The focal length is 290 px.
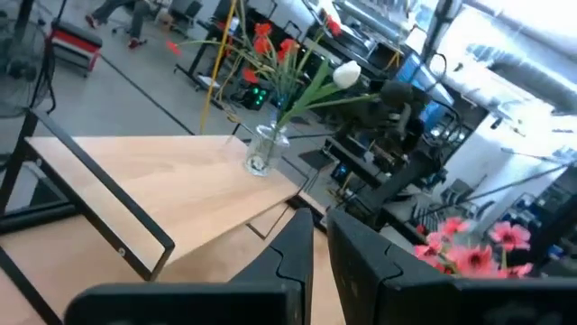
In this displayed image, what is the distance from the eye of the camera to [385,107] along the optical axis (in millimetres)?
540

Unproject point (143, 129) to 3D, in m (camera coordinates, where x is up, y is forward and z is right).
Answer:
(0.315, 2.542, -1.287)

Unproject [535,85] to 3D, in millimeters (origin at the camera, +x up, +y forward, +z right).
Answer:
(1001, 3604, 3047)

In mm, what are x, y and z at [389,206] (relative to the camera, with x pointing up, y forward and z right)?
(-187, 1344, 452)

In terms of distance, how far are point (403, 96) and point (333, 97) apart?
12.9 centimetres

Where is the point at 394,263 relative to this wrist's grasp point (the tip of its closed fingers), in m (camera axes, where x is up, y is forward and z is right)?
(-0.002, -0.046, 0.013)

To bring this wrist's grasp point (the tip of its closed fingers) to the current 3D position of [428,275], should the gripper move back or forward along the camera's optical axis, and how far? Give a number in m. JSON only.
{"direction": "back", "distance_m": 0.052}

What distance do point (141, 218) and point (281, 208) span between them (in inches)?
24.26

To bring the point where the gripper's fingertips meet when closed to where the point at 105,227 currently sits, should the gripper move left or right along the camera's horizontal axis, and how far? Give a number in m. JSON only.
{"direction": "left", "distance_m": 0.182}

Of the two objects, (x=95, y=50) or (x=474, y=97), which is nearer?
(x=95, y=50)

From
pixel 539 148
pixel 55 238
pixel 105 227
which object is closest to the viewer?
pixel 105 227

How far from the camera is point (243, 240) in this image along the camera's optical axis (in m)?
0.62

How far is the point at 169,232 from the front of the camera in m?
0.30

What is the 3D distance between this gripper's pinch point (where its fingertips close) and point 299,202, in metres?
0.82

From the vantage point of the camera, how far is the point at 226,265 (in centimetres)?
53.2

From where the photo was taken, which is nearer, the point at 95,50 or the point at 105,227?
the point at 105,227

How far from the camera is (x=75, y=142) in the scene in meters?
0.31

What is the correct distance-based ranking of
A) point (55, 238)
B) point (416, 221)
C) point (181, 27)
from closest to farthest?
point (55, 238) → point (416, 221) → point (181, 27)

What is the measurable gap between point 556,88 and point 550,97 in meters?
0.12

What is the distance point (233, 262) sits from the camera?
54.8cm

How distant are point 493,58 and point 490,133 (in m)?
1.07

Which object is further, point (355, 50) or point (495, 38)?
point (355, 50)

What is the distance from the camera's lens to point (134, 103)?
2855 millimetres

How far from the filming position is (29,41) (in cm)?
178.4

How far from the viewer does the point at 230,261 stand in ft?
1.80

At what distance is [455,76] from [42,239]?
15.676 feet

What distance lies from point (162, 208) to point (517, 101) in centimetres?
499.2
